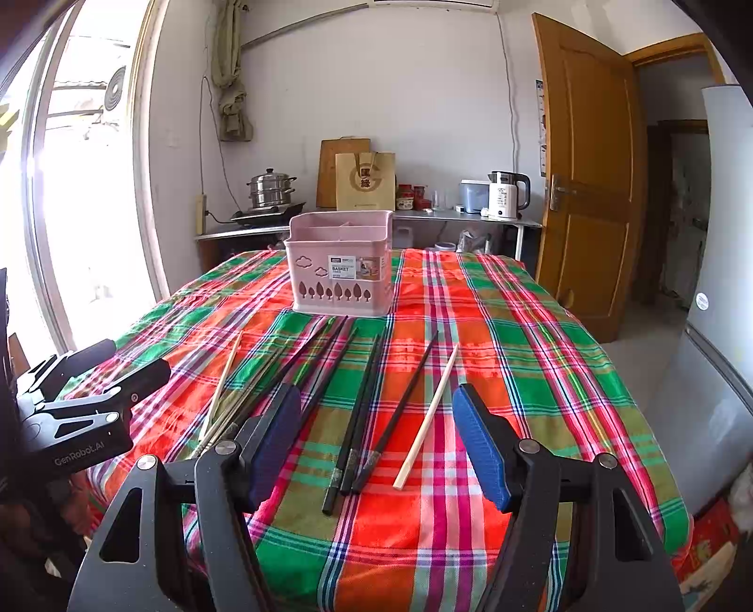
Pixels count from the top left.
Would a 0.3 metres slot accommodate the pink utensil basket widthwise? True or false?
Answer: True
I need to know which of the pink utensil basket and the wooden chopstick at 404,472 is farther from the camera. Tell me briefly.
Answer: The pink utensil basket sits farther back.
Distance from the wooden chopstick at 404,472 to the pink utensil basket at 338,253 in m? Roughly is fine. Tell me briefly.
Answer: About 0.29 metres, straight-line.
